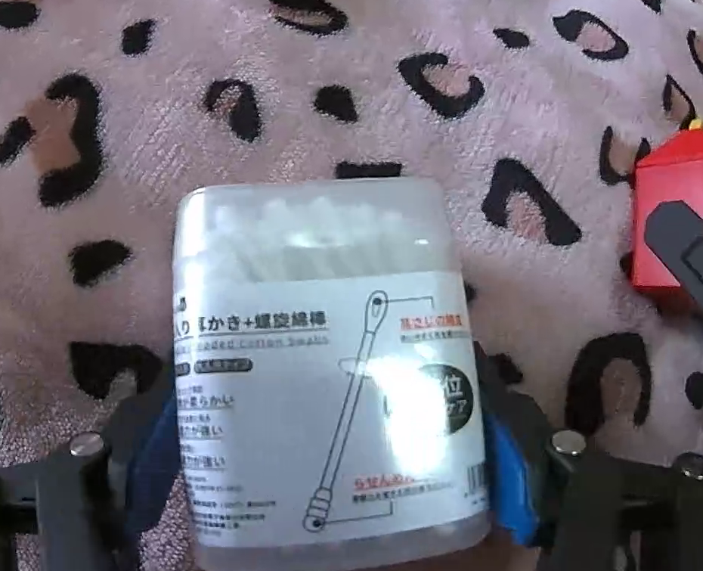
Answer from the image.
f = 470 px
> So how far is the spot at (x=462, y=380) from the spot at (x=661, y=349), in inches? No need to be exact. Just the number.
4
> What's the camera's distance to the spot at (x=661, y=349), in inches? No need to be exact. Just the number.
5
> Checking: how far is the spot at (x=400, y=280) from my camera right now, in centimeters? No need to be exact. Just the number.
9
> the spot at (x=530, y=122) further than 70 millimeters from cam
yes
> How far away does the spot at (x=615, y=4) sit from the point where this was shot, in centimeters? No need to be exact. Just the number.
16
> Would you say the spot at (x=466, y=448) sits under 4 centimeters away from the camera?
no
